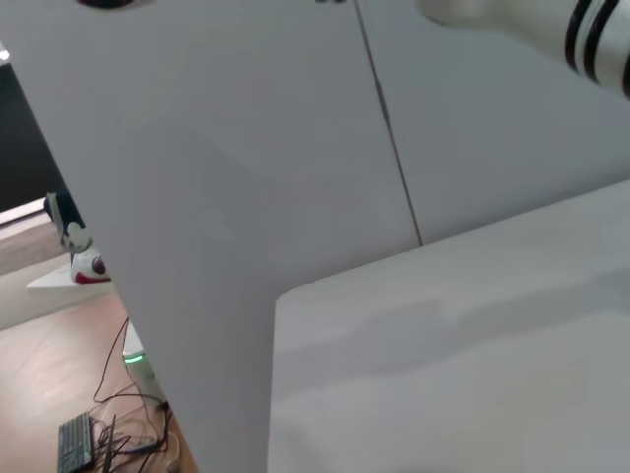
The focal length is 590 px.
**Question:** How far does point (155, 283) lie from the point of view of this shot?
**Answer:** 0.73 m

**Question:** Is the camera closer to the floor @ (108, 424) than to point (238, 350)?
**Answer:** No

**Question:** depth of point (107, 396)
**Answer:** 2.19 m

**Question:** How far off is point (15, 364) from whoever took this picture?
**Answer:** 2.72 m

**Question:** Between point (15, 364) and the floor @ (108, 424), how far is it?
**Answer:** 1.00 m

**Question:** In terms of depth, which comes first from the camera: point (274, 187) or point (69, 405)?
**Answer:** Point (274, 187)

